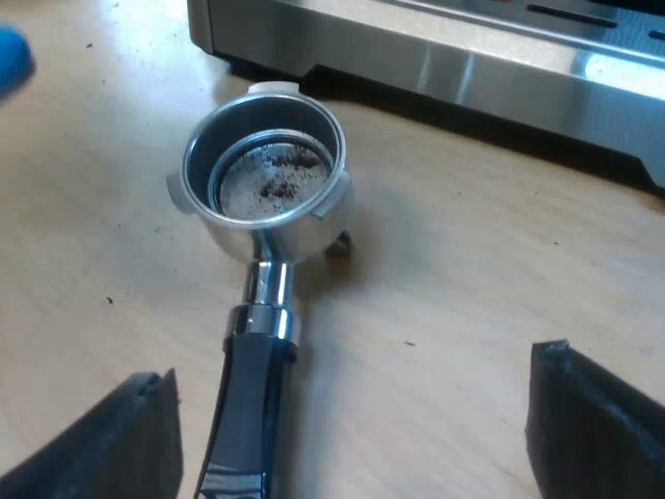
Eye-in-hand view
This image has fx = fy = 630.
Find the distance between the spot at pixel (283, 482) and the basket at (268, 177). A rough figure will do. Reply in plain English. The straight-line distance between the spot at pixel (283, 482) and the basket at (268, 177) is 112mm.
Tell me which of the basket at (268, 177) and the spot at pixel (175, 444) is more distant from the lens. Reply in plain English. Comparing how far the basket at (268, 177) and the spot at pixel (175, 444) are from the camera, the farther is the basket at (268, 177).
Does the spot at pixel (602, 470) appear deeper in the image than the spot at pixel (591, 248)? no
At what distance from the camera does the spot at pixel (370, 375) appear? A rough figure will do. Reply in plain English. From the lens, the spot at pixel (370, 375) is about 240mm away.
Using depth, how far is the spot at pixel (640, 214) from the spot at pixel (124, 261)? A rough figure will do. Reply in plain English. Straight-line distance, the spot at pixel (640, 214) to the spot at pixel (124, 261): 224mm.
